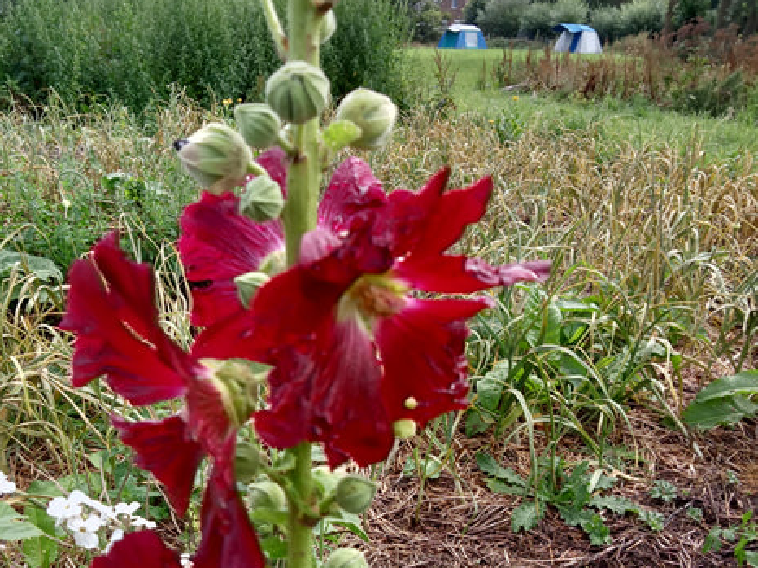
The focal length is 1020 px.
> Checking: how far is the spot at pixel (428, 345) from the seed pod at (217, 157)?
0.096 metres
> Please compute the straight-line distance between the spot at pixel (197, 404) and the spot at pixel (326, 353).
0.045 metres
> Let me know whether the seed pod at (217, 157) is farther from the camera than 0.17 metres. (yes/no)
yes
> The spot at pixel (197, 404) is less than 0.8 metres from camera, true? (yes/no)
yes
